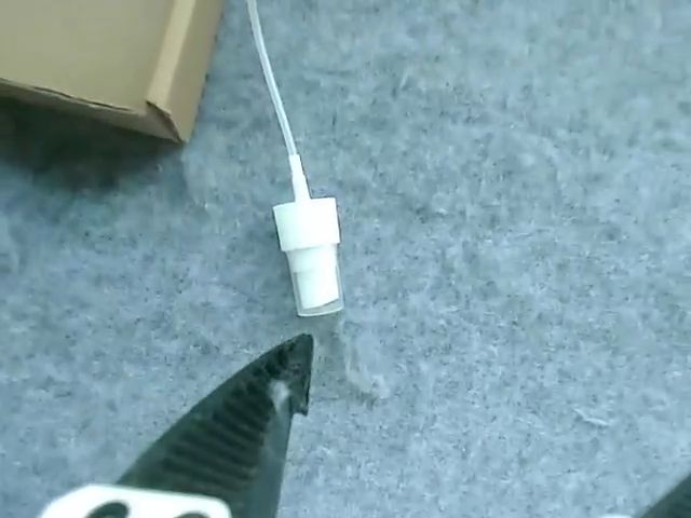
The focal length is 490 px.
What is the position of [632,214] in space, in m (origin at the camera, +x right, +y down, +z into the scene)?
(0.114, -0.019, 0.203)

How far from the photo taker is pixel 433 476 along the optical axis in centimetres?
19.1

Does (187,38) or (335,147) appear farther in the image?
(335,147)

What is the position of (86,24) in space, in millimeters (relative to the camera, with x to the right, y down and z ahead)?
(-100, -86, 179)

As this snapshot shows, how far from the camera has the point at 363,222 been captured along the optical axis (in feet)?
0.625

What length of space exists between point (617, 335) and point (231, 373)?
15.6 cm

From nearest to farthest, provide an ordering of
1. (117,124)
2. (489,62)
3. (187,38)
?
(187,38), (117,124), (489,62)

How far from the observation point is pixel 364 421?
189 mm

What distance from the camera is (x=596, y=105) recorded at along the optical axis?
0.668 ft

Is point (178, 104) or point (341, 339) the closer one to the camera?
point (178, 104)

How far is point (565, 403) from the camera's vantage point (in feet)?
0.650

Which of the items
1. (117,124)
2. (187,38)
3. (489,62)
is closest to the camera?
(187,38)

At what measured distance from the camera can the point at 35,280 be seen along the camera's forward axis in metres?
0.176

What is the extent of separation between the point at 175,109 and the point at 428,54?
0.331ft

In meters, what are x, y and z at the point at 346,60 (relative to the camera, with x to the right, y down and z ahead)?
(-0.005, -0.078, 0.192)

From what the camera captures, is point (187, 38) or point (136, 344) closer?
point (187, 38)

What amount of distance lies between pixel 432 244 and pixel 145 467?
0.137 m

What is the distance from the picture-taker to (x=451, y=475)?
0.630 feet

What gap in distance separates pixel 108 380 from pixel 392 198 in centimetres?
12.6

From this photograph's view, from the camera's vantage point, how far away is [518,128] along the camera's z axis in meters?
0.199

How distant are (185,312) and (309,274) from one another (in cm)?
5.0

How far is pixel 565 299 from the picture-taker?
0.654 ft

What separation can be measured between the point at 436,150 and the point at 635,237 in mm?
91
